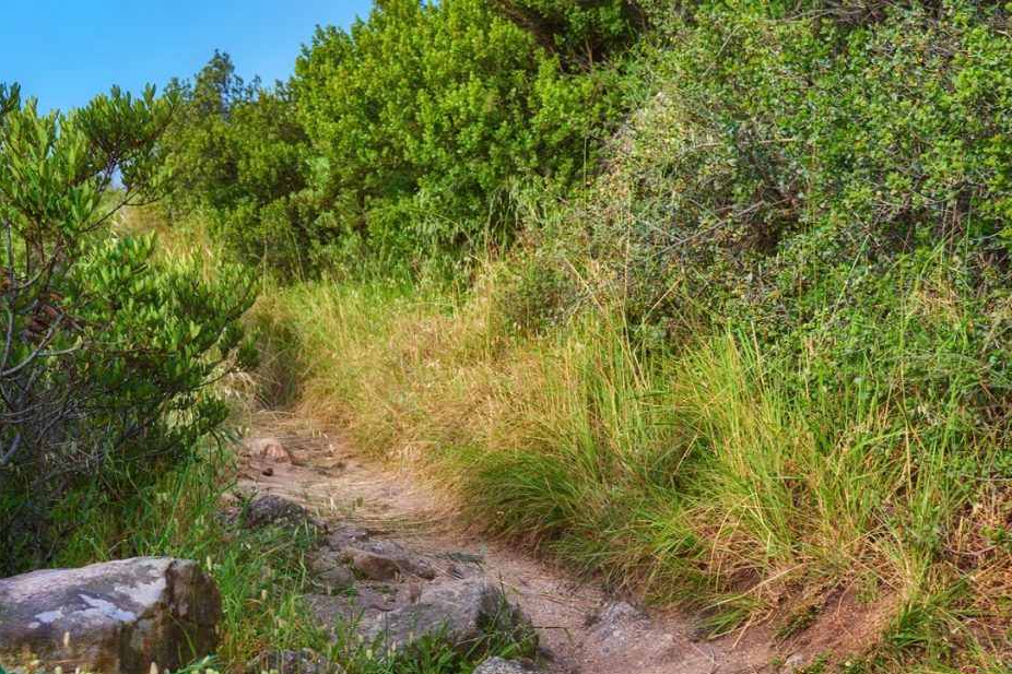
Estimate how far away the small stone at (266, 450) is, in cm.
781.2
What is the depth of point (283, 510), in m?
5.73
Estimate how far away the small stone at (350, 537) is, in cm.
575.0
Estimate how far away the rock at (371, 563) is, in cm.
527.7
